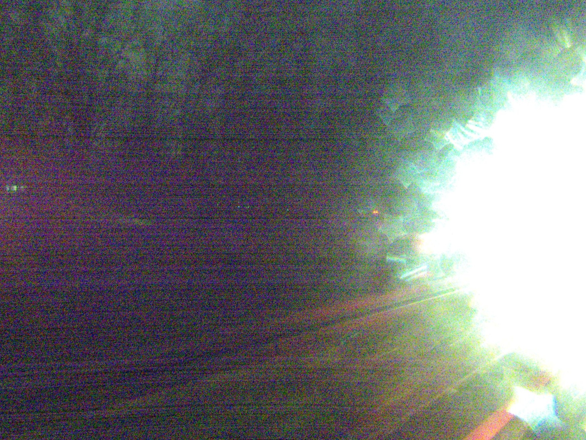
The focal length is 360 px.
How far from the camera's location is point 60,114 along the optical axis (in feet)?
12.4

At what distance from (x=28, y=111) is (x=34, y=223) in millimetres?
1157

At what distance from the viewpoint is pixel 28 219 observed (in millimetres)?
3599

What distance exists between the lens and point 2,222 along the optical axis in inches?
128

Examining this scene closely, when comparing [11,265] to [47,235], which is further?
[47,235]

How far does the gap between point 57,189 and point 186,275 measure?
5.58m

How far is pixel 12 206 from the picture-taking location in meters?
3.31

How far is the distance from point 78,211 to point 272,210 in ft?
8.63

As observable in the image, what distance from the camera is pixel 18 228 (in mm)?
3953

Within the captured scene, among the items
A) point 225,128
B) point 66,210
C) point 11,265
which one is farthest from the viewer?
point 225,128

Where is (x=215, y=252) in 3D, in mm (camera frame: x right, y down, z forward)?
(-1063, 430, 4973)

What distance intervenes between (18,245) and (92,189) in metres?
1.03

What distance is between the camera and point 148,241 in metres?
4.83

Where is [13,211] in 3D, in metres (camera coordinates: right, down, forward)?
(-2.63, -0.07, 3.30)

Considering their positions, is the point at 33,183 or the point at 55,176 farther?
the point at 55,176

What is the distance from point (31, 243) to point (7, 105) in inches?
55.0

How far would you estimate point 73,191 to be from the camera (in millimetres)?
3911

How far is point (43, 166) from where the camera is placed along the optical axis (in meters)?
3.55

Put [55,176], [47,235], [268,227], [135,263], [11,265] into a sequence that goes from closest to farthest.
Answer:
1. [11,265]
2. [47,235]
3. [55,176]
4. [135,263]
5. [268,227]

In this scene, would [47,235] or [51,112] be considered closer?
[47,235]

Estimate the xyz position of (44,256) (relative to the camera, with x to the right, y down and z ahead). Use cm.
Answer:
(-232, 32, 328)

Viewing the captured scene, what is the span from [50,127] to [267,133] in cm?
273

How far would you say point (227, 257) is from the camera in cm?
630
